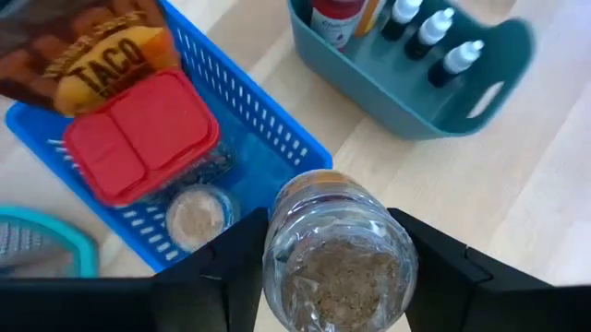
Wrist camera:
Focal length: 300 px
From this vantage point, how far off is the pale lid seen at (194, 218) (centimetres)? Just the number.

15.9

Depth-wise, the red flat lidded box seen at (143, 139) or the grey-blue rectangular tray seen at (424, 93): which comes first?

red flat lidded box

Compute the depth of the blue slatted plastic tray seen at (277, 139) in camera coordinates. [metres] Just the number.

0.203

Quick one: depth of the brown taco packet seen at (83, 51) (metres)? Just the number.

0.131

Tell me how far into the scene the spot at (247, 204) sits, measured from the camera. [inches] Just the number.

8.7

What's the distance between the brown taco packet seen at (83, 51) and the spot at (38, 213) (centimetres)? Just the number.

13.7

